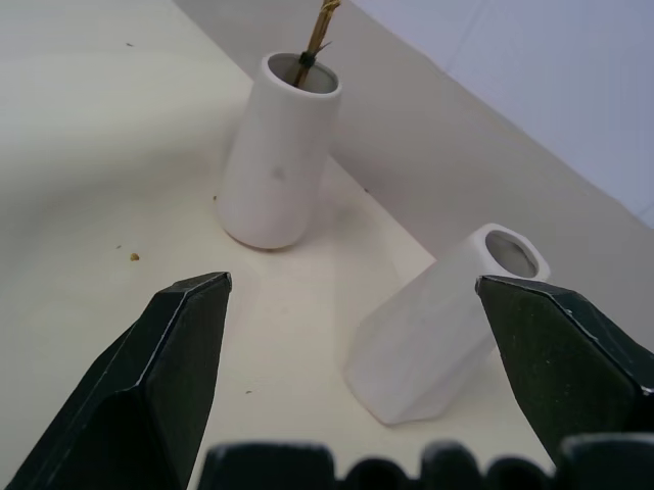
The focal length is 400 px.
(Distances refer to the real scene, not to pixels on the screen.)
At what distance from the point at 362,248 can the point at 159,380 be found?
1.149 ft

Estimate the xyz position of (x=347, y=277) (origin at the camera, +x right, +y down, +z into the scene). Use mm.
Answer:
(24, 30, 372)

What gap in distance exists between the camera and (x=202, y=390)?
0.261ft

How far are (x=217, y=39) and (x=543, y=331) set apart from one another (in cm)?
62.4

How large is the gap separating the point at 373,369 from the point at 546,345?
195 millimetres

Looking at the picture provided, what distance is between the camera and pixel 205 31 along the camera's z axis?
585 mm

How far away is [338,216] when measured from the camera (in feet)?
1.39

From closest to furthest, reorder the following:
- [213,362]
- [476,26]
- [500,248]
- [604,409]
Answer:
1. [604,409]
2. [213,362]
3. [500,248]
4. [476,26]

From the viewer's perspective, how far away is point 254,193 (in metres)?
0.30

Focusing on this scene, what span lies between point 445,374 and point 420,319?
4.1cm

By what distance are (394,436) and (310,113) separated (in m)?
0.23

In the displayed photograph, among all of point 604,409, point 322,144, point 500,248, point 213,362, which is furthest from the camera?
point 322,144

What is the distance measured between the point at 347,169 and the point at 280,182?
205 millimetres

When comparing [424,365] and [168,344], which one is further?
[424,365]

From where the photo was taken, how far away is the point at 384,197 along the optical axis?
18.76 inches

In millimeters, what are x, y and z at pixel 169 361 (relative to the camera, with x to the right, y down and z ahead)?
(-25, 19, 65)

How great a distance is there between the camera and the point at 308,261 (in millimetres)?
368

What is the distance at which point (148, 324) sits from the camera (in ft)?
0.22

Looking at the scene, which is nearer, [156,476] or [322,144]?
[156,476]

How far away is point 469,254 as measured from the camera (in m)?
0.21

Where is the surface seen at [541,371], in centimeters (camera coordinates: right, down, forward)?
(4.3, 2.5, 7.8)

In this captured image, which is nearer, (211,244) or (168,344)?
(168,344)

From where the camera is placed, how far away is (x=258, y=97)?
26.6 cm
